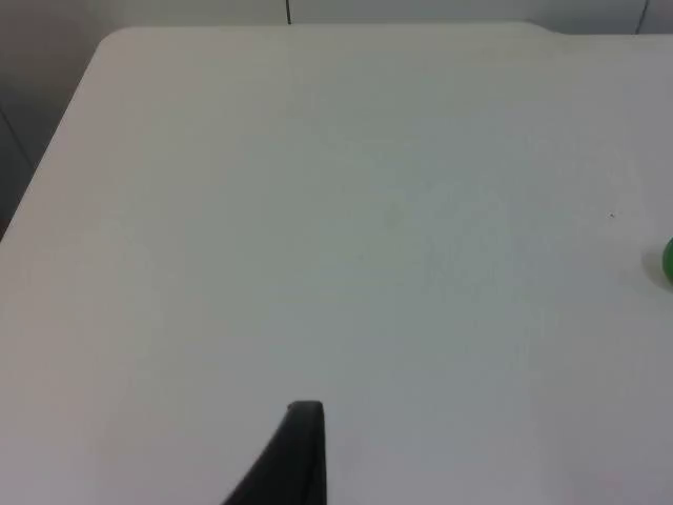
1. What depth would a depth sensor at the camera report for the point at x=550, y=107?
63cm from the camera.
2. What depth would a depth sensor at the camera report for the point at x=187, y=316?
48cm from the camera.
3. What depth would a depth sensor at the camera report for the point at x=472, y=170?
58cm from the camera.
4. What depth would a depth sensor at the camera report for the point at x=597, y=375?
44cm from the camera.
